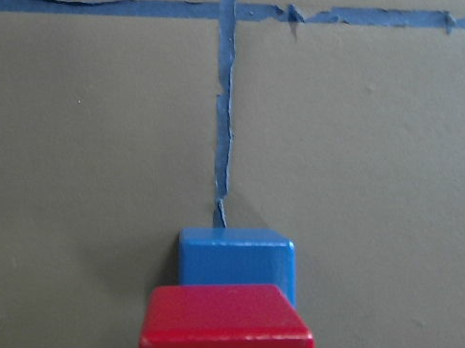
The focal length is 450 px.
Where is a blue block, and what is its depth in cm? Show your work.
Position in the image: (216, 256)
Endpoints: (180, 263), (294, 267)
Apparent size = sqrt((294 - 180)**2 + (267 - 263)**2) = 114 px
Physical size ~ 4.9 cm
Depth = focal length * physical size / apparent size = 450 * 4.9 / 114 = 19.3 cm
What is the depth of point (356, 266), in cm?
24.0
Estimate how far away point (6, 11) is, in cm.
25.2
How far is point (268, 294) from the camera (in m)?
0.168
